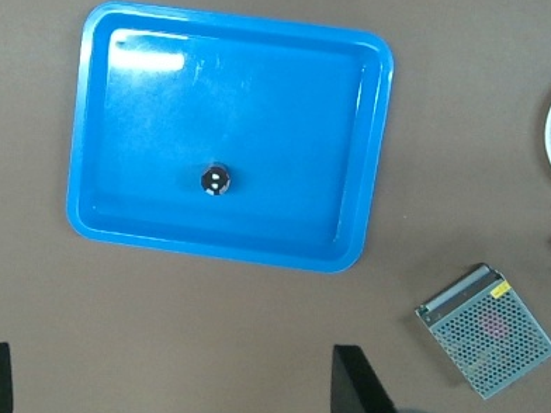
Find the true width of the blue tray. Reply in plain English. The width of the blue tray is 332 mm.
What's the distance from my viewpoint to the blue tray? Reply in plain English. From where the picture was taken, the blue tray is about 615 mm away.
